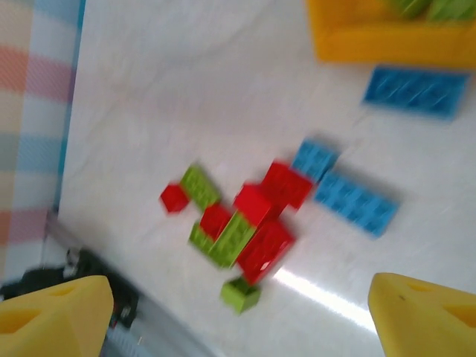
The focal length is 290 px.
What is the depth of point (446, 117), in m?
0.203
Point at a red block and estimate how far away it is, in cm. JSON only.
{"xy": [271, 241], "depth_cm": 29.1}
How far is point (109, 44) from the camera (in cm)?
55.0
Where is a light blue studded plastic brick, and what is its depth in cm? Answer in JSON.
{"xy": [314, 159], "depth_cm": 26.8}
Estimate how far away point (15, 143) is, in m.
0.637
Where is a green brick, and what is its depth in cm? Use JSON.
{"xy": [242, 297], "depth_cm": 30.2}
